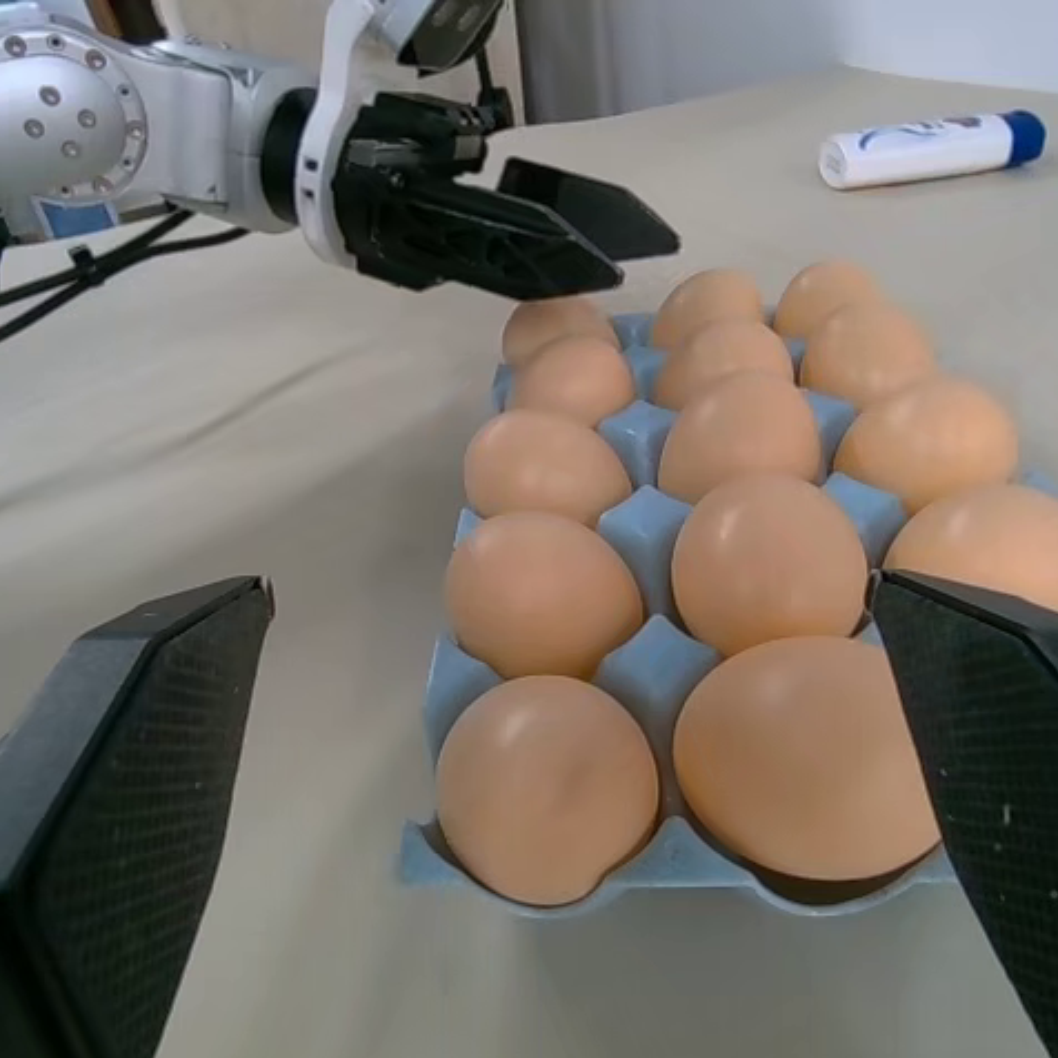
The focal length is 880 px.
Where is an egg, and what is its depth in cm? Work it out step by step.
Position in the image: (550, 787)
Edges: (460, 859), (628, 714)
Size in pixels = √((628 - 460)² + (859 - 714)²) = 222 px
Physical size ≈ 4.0 cm
Depth = focal length × physical size / size in pixels = 880 × 4.0 / 222 = 15.9 cm
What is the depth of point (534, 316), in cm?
30.3
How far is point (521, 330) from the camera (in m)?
0.304
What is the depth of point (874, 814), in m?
0.147
